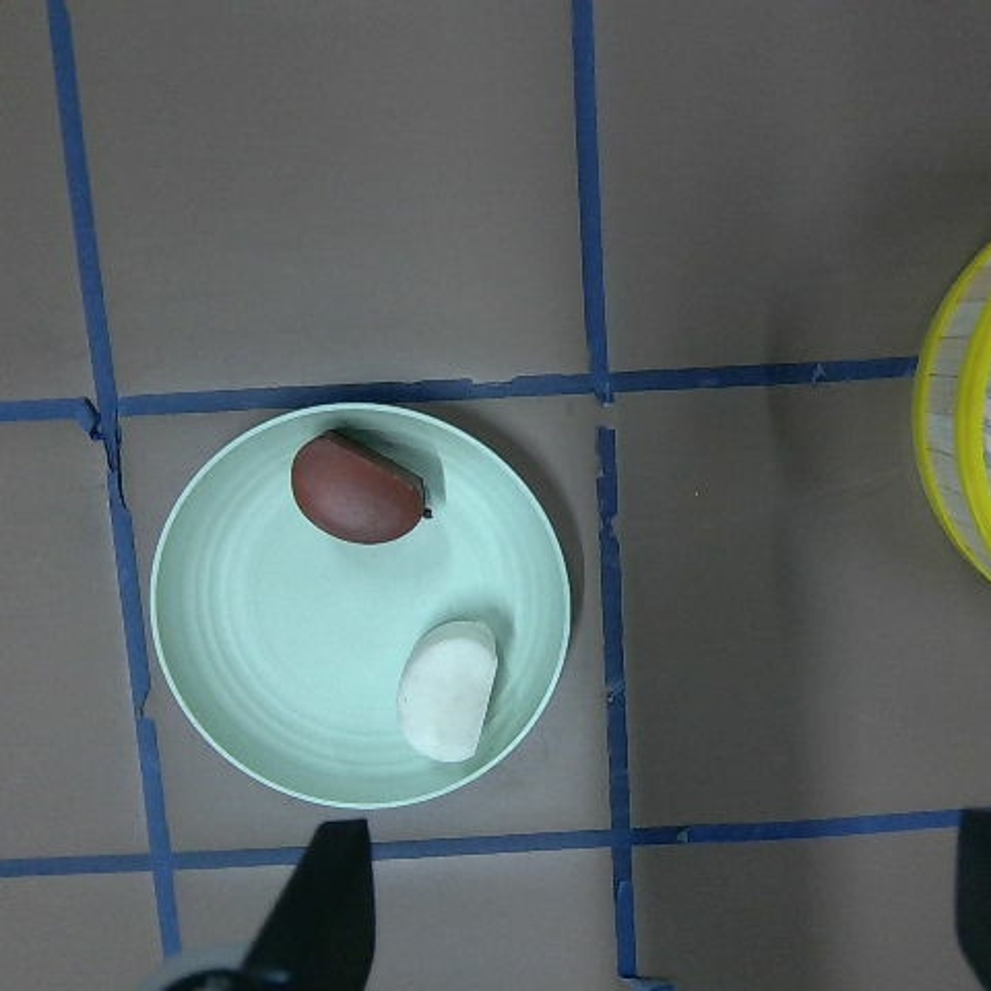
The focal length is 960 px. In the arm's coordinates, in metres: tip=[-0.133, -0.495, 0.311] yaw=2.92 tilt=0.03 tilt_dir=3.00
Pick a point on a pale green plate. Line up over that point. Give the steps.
Pale green plate: pixel (285, 628)
Where the gripper would land: (595, 541)
Offset right in the picture ≈ -0.157 m
Offset up in the picture ≈ -0.040 m
Picture right, in the arm's axes = (cos(yaw), sin(yaw)) = (cos(2.92), sin(2.92)) = (-0.976, 0.220)
Picture up, in the arm's axes = (-sin(yaw), cos(yaw)) = (-0.220, -0.976)
Move = offset right × picture right + offset up × picture up = -0.157 × (-0.976, 0.220) + (-0.040) × (-0.220, -0.976) = (0.162, 0.004) m
New position = tip + move = (-0.133, -0.495) + (0.162, 0.004) = (0.029, -0.491) m
Length of the move = √(0.162² + 0.004²) = 0.162 m
Lined up before moving (within 0.02 m)? 0.162 ≥ 0.02, so no
